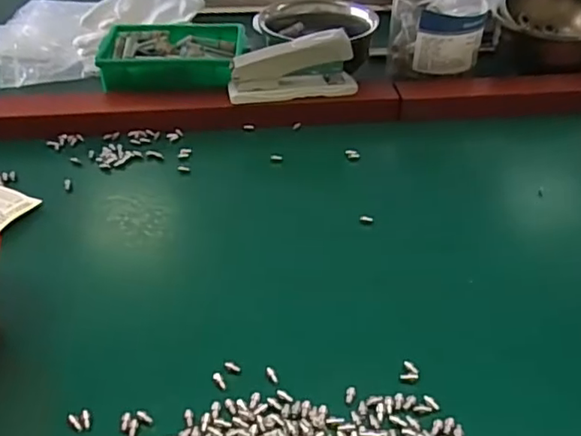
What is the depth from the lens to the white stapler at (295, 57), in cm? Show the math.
Edge pixels: (231, 70), (352, 57)
Real size across the view: about 11.7 cm
Size in pixels = sqrt((352 - 231)^2 + (70 - 57)^2) = 122 px
Focal length: about 570 px
Distance from the camera = focal length * real size / size in pixels = 570 * 11.7 / 122 = 54.7 cm
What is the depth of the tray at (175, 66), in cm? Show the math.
Edge pixels: (96, 55), (244, 51)
Real size across the view: about 15.7 cm
Size in pixels = sqrt((244 - 96)^2 + (55 - 51)^2) = 148 px
Distance from the camera = focal length * real size / size in pixels = 570 * 15.7 / 148 = 60.5 cm
